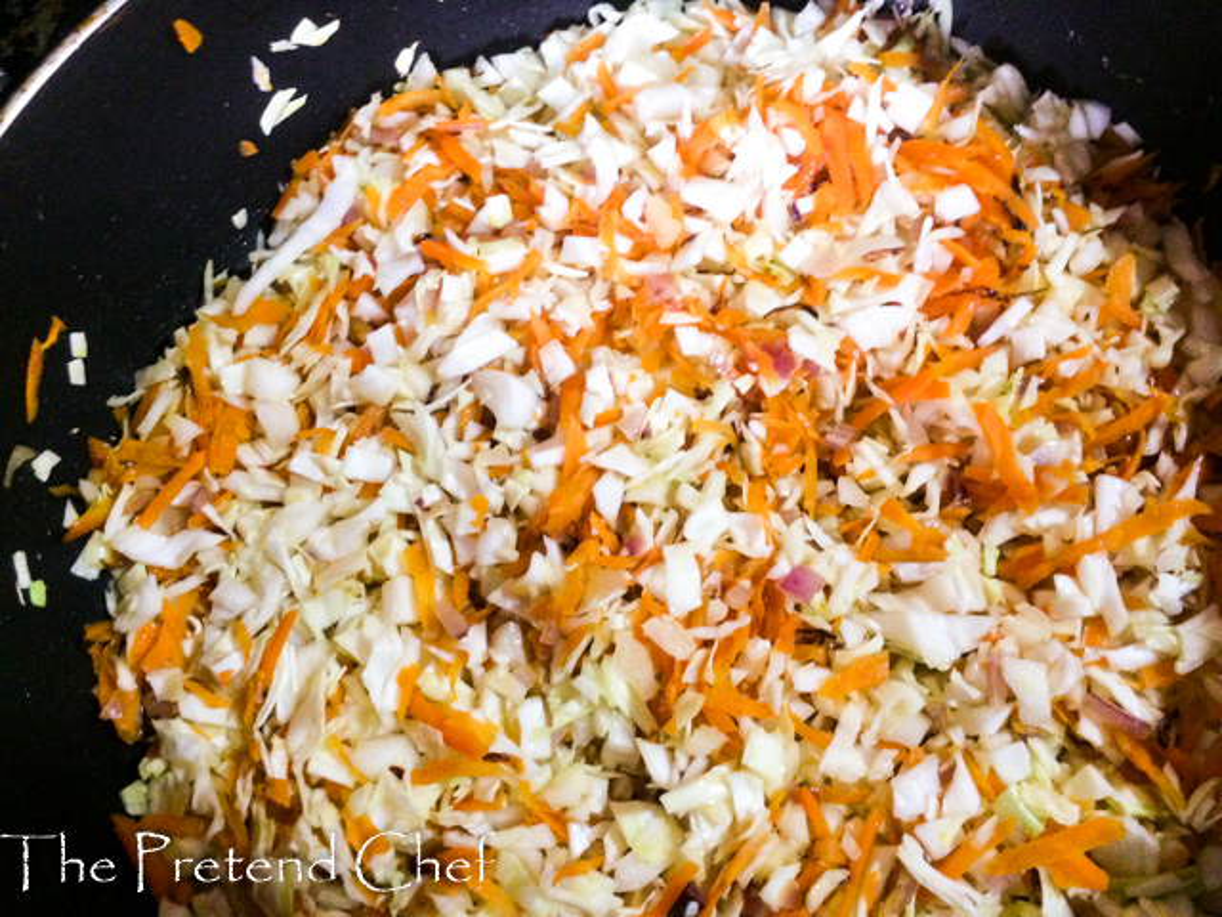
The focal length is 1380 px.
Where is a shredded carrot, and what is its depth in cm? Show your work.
Pixel: (1108, 539)
Edges: (1007, 577), (1207, 503)
Size in the image = √((1207 - 1007)² + (577 - 503)²) = 213 px
True size ≈ 4.5 cm
Depth = focal length · true size / size in the image = 1380 · 4.5 / 213 = 29.2 cm
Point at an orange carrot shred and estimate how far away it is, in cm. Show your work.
Pixel: (1056, 845)
Edges: (986, 870), (1123, 824)
Size in the image = √((1123 - 986)² + (870 - 824)²) = 145 px
True size ≈ 2.8 cm
Depth = focal length · true size / size in the image = 1380 · 2.8 / 145 = 26.6 cm
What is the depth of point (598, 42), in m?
0.347
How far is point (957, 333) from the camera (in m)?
0.311
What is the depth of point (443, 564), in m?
0.293
